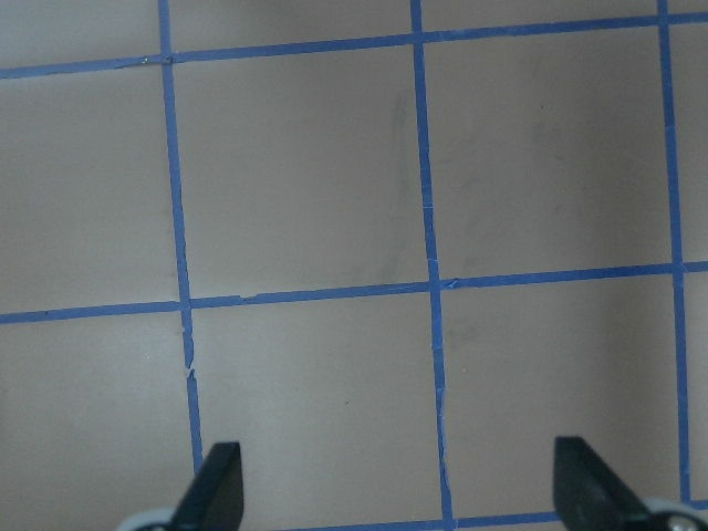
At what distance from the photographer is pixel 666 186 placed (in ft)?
1.60

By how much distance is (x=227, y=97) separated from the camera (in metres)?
0.49

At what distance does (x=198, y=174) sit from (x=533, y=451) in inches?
16.62

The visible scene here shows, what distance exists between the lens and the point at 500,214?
0.49m

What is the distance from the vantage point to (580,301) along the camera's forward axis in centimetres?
49.5

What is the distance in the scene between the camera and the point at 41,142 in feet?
1.62

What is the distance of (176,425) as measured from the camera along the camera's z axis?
0.50m

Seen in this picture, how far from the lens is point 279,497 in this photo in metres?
0.50

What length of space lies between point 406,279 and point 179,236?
0.732ft

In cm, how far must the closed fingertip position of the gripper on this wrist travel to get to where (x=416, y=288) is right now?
34.1

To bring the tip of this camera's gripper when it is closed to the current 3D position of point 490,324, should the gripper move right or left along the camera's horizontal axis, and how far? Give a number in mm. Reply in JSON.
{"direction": "right", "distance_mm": 118}

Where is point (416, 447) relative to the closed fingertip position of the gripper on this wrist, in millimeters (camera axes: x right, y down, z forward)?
(47, 118, 341)

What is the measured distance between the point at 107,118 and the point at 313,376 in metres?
0.32

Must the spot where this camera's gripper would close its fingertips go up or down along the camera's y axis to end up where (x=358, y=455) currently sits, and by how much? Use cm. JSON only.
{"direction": "down", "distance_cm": 12.6}

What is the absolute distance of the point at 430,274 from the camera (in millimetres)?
495

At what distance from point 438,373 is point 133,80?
0.41m

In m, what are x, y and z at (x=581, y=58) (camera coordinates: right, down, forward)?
(0.214, -0.198, 0.485)

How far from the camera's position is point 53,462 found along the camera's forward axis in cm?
50.6

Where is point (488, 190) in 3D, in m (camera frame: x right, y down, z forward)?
(0.127, -0.073, 0.492)

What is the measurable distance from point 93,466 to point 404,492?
308mm

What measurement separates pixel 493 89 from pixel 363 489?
40.7 cm

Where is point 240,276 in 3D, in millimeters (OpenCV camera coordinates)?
(-111, 8, 498)
